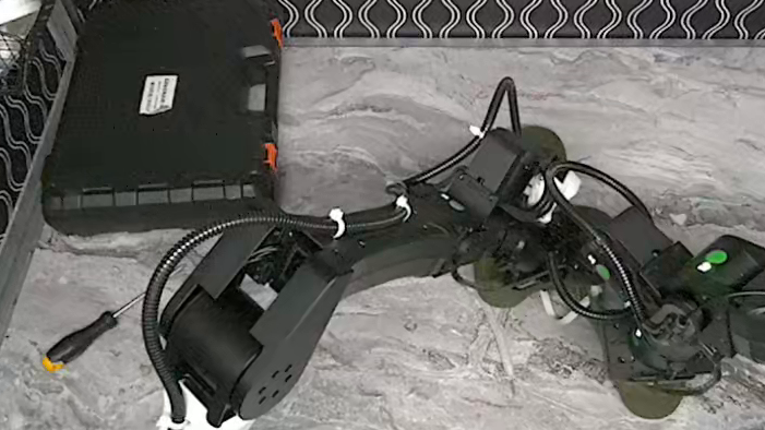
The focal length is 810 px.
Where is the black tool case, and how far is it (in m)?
(171, 112), 1.059 m
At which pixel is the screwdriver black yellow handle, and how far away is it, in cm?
(55, 361), 90.5 cm
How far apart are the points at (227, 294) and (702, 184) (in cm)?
71.9
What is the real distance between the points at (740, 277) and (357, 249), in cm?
28.8
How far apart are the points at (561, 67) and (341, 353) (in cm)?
53.6
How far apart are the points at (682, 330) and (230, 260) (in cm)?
33.6
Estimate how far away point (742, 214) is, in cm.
104.4
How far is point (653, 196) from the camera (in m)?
1.07
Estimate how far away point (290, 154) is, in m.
1.10
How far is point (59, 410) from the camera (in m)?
0.89
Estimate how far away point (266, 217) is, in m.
0.58
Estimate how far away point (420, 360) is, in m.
0.92
